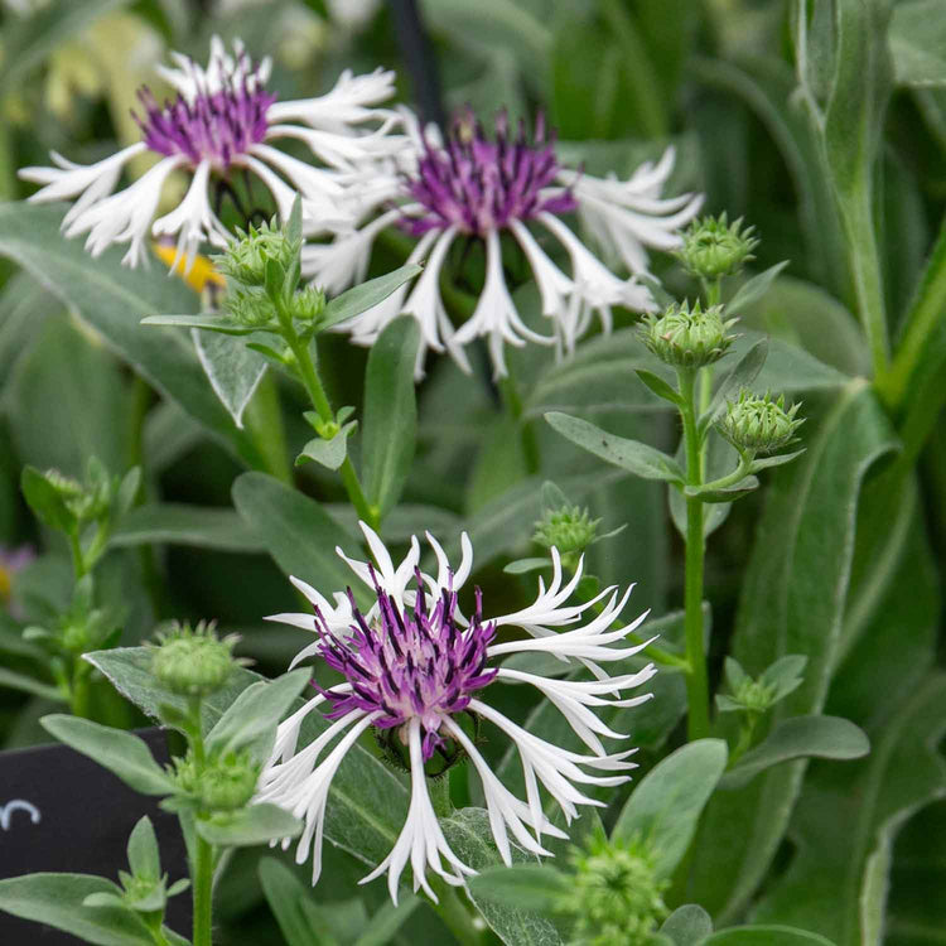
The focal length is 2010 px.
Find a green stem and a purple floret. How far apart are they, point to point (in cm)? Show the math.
Green stem: at (693, 570), depth ~ 28.6 cm
Purple floret: at (410, 664), depth ~ 27.0 cm
Gap in the image plane ~ 4.1 cm
Depth gap = 28.6 - 27.0 = 1.6 cm
Total distance = sqrt(gap in the image plane**2 + depth gap**2) = sqrt(4.1**2 + 1.6**2) = 4.4 cm
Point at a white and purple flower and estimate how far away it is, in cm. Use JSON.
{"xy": [492, 210], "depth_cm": 35.6}
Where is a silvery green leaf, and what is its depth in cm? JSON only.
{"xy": [230, 370], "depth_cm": 31.7}
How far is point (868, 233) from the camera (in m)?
0.35
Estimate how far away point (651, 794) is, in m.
0.25
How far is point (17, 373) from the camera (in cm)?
44.1
